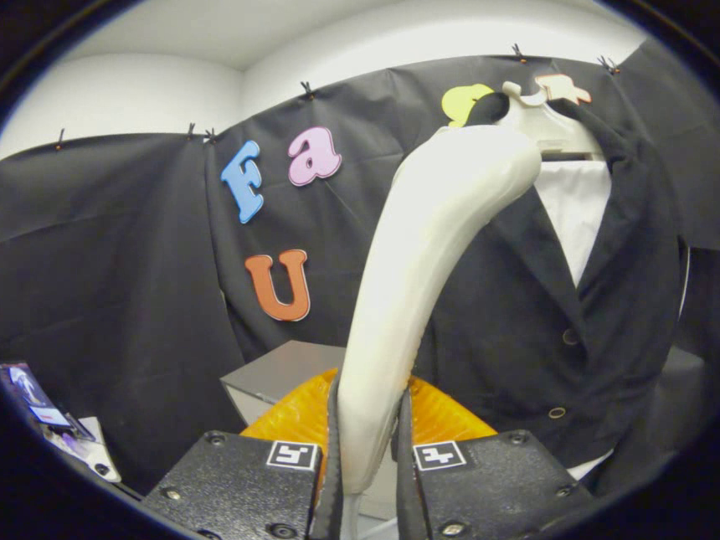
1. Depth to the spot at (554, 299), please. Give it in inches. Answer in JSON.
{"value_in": 8.9}
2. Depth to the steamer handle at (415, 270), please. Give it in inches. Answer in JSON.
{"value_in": 4.1}
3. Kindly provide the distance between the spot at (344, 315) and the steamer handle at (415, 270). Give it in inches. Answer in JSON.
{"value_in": 32.4}
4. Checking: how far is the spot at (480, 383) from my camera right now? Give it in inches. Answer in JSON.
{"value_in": 10.5}
